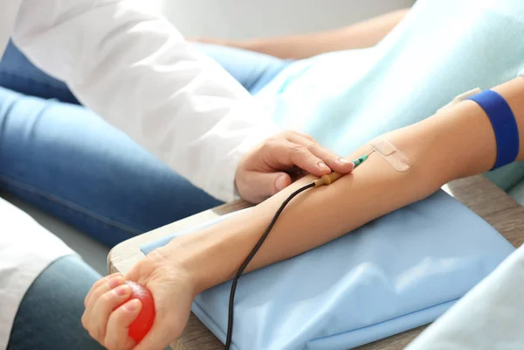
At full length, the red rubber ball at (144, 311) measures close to 57 millimeters.
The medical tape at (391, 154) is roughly 20 millimeters across.
